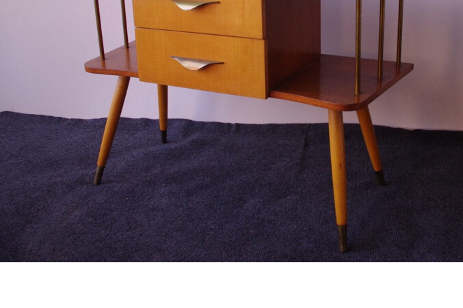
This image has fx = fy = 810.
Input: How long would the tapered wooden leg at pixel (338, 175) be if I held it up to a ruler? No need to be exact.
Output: ~1 ft.
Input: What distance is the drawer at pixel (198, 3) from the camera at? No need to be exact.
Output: ~6 ft.
